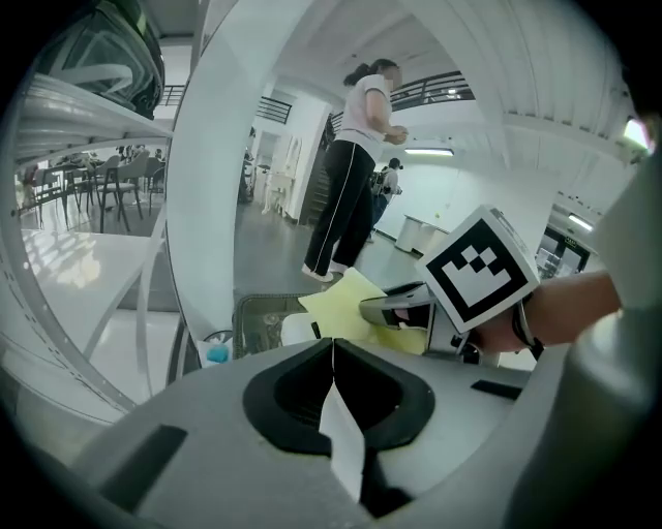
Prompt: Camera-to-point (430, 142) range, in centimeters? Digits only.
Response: 256

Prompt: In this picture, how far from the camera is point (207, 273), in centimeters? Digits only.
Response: 51

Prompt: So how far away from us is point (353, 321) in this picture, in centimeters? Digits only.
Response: 21

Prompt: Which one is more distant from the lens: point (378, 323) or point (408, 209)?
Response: point (408, 209)

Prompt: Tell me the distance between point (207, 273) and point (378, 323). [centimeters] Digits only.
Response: 63

